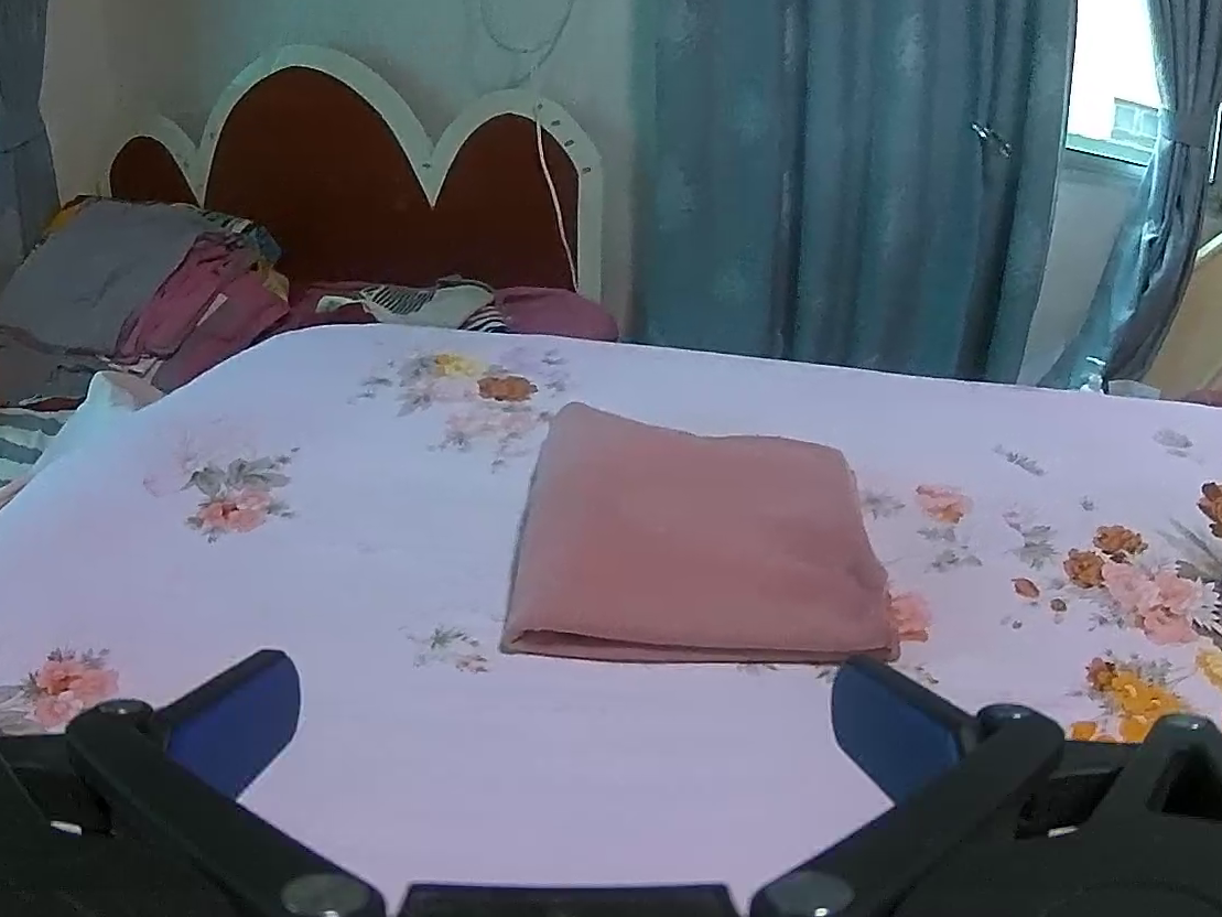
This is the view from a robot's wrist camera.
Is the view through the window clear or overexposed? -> Mostly overexposed
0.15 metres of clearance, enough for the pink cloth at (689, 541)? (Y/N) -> N
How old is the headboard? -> Can't tell from the photo
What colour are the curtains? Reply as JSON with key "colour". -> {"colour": "blue"}
